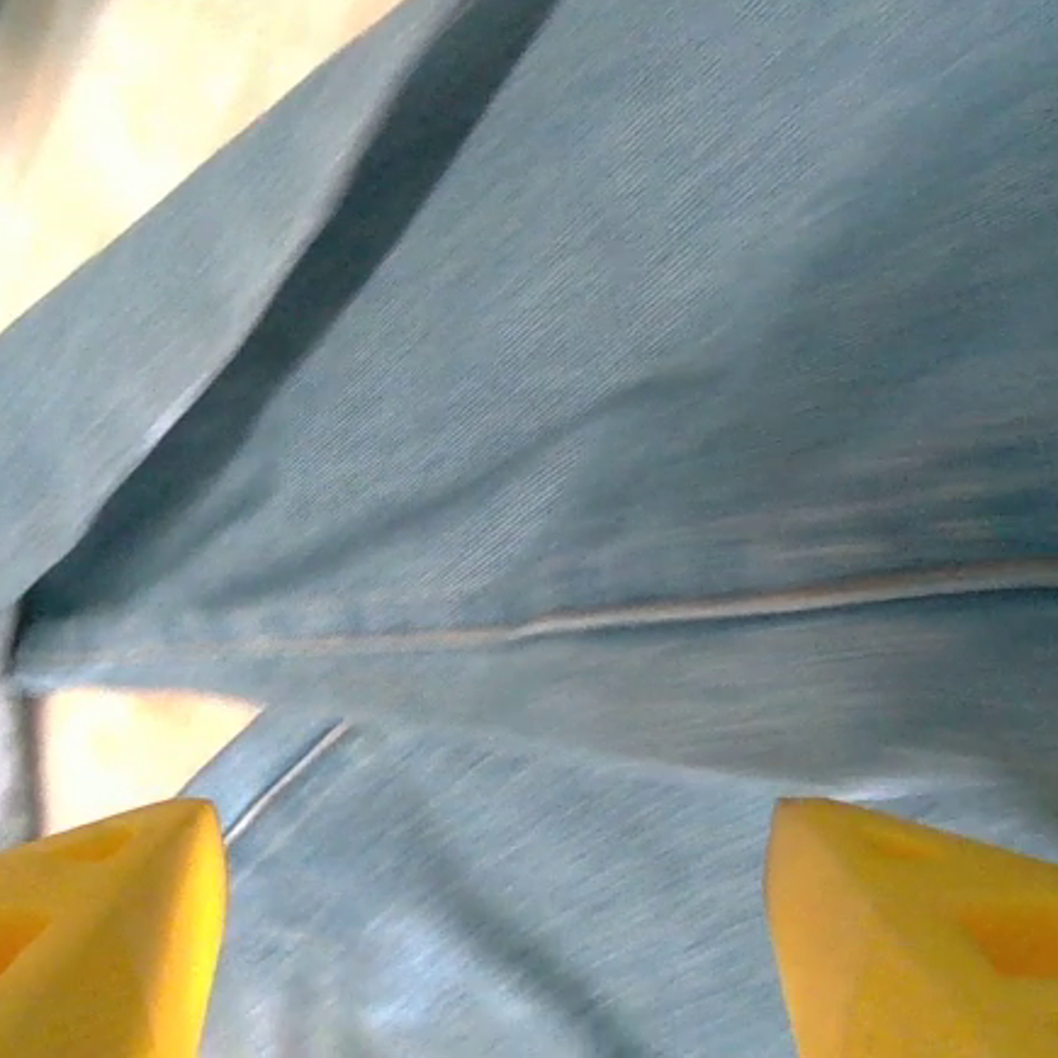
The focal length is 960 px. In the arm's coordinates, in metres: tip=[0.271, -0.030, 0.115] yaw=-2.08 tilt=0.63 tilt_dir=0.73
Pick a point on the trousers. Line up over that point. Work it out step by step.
Trousers: at (730, 331)
Going straight down, the gripper lands at: (815, 554)
Error right in the image ≈ -0.018 m
Error up in the image ≈ 0.040 m
Image right, in the arm's axes = (cos(yaw), sin(yaw)) = (cos(-2.08), sin(-2.08)) = (-0.487, -0.873)
Image up, in the arm's axes = (-sin(yaw), cos(yaw)) = (0.873, -0.487)
Move = error right × image right + error up × image up = -0.018 × (-0.487, -0.873) + 0.040 × (0.873, -0.487) = (0.044, -0.004) m
Goal = tip + move = (0.271, -0.030) + (0.044, -0.004) = (0.315, -0.034) m
Length of the move = √(0.044² + (-0.004)²) = 0.044 m
Lined up to begin with (within 0.02 m)? 0.044 ≥ 0.02, so no
